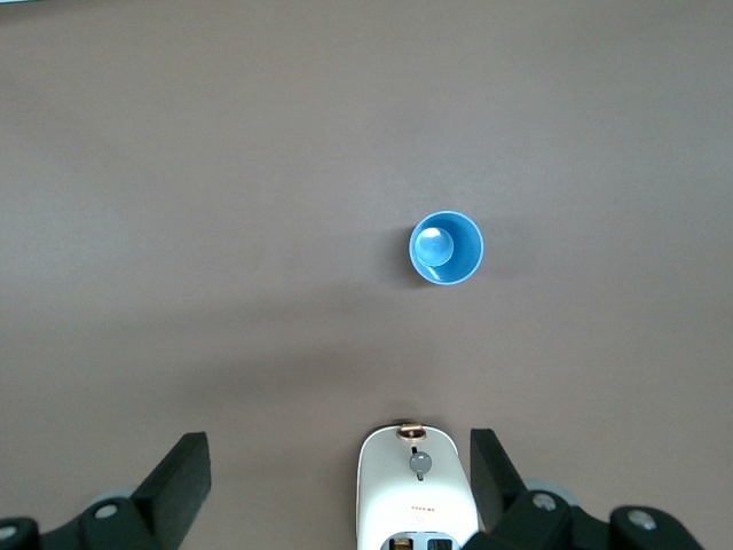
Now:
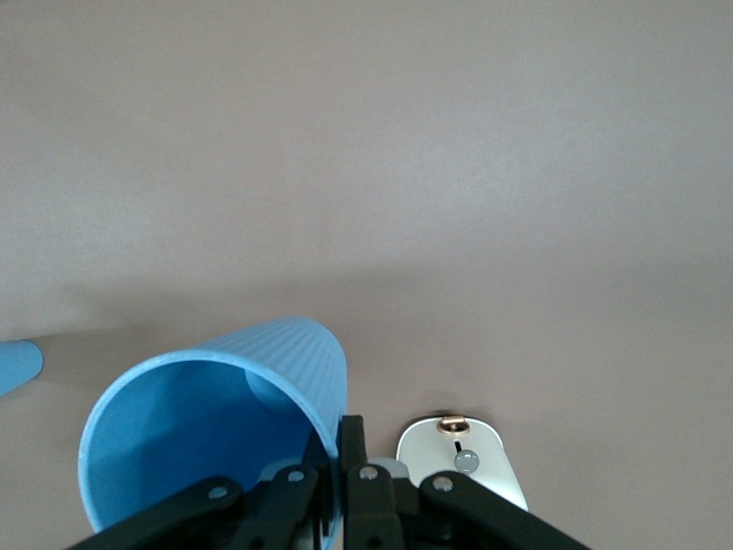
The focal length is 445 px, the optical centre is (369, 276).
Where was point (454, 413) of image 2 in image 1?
[412, 421]
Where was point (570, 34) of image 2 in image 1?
[516, 82]
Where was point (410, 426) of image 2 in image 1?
[371, 434]
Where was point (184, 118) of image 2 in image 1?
[165, 142]
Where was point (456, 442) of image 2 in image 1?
[413, 447]
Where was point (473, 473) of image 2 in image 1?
[426, 474]
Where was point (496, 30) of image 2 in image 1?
[452, 75]
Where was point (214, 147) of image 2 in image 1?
[193, 170]
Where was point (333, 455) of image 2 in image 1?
on the gripper
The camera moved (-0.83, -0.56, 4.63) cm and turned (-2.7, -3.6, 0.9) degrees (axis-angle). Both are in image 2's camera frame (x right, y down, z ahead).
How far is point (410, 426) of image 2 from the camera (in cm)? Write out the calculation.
Match in image 1: (371, 434)
Lens distortion: small
Corrected for the turn = (371, 434) rotated by (2.7, 3.6, -0.9) degrees = (401, 411)
Parallax in y = 411 - 426 = -15 px
Pixels from centre = 411 - 276 = 135 px
Depth = (focal length * move down - pixels from centre * move ahead) / parallax = (445 * (-0.56) - 135 * 4.63) / (-15) = (-249.2 - 625.05) / (-15) = -874.25 / (-15) = 58.3 cm
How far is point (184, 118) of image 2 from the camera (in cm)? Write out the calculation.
Match in image 1: (165, 142)
Lens distortion: small
Corrected for the turn = (165, 142) rotated by (2.7, 3.6, -0.9) degrees = (193, 126)
Parallax in x = 193 - 184 = 9 px, too small to triangulate
Depth by eye: about 55.4 cm
